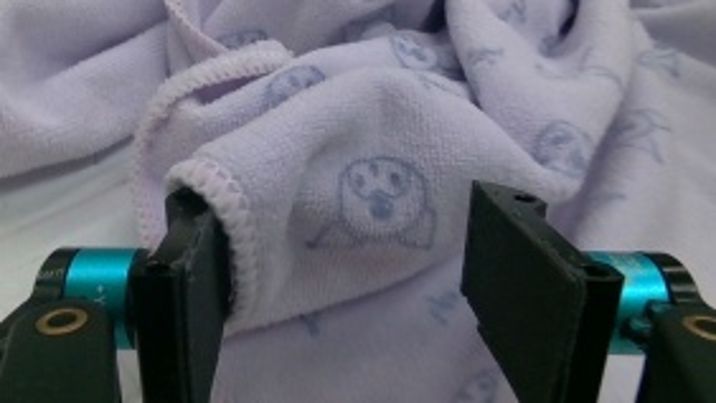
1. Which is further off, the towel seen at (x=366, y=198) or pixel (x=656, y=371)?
The towel seen at (x=366, y=198).
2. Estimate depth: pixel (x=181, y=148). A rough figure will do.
About 113 mm.
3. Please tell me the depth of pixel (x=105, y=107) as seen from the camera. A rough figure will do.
About 154 mm.
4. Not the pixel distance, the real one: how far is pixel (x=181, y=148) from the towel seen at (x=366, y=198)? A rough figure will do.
About 41 mm.
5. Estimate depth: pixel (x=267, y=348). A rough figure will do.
About 136 mm.
